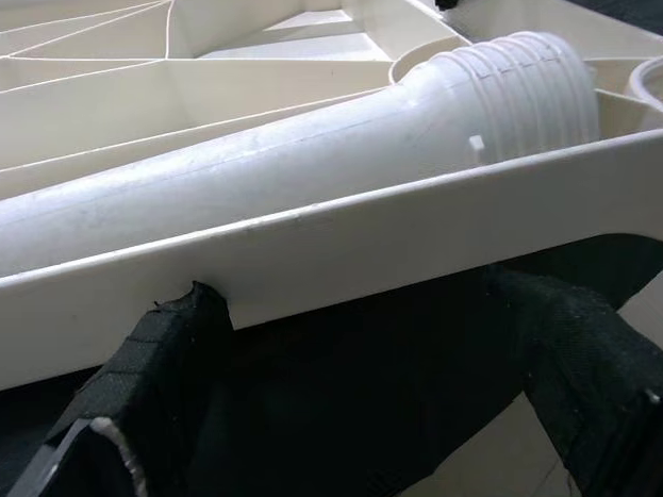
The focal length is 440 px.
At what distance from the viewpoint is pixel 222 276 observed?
9.3 cm

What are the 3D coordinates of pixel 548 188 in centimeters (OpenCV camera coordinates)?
(4.9, -1.3, 9.6)

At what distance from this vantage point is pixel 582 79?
0.326ft

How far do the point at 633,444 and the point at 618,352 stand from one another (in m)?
0.01

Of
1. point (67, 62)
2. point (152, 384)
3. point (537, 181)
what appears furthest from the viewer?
point (67, 62)

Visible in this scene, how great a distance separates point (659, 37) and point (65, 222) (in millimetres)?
175

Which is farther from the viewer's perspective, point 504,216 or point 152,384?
point 504,216

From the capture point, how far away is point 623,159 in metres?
0.09

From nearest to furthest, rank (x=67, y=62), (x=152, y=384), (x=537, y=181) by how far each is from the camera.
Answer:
(x=152, y=384), (x=537, y=181), (x=67, y=62)

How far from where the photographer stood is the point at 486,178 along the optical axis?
9.0cm

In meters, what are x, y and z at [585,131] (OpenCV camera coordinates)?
(0.062, -0.028, 0.103)

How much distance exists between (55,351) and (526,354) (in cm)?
10.3

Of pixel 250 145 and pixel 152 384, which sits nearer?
pixel 152 384

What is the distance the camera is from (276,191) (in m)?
0.10

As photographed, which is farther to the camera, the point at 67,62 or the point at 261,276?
the point at 67,62

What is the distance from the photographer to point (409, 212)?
0.299 ft

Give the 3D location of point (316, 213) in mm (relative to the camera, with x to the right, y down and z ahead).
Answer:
(-3, -7, 86)

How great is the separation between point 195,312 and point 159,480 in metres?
0.03

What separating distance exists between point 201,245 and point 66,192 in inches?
1.69

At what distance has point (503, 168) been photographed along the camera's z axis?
9.0 centimetres

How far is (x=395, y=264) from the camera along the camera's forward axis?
0.320 ft

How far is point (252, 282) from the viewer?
0.10 meters
